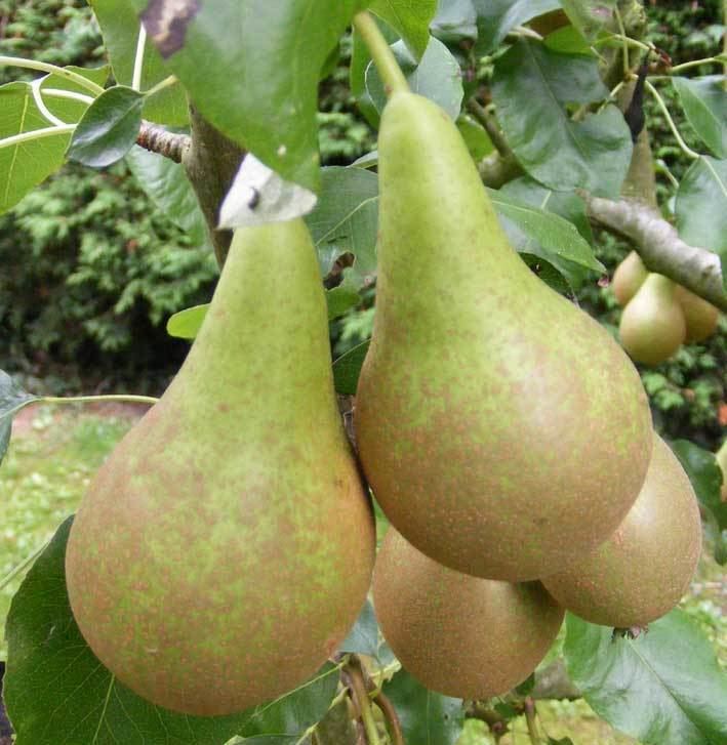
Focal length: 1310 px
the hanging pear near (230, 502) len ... 107 millimeters
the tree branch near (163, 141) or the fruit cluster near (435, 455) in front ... the fruit cluster
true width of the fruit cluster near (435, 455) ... 129 millimeters
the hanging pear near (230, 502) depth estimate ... 268 millimeters
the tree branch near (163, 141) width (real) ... 7 millimeters
